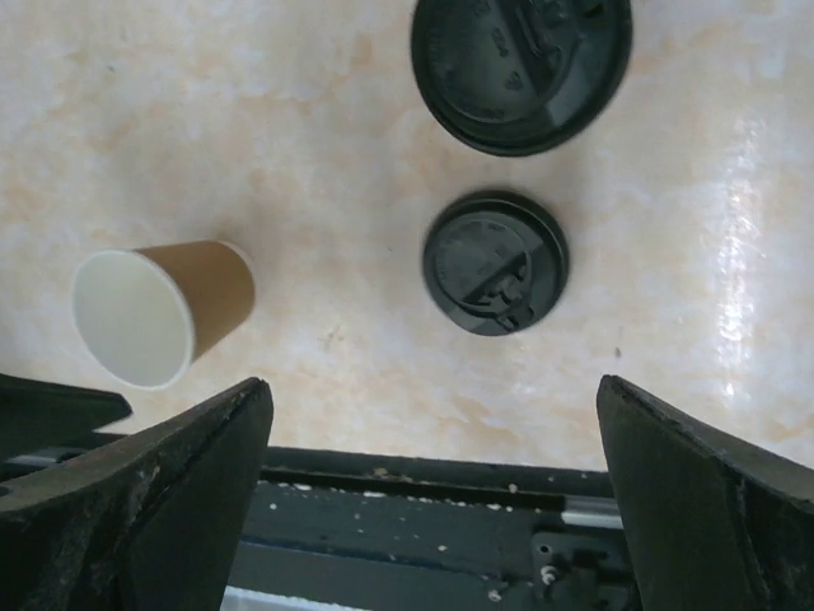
**How far forward, along the gripper's axis, is the cup from the tips of the jaws, in m?**
0.126 metres

**To center the gripper on the cup, go left or right?**
left

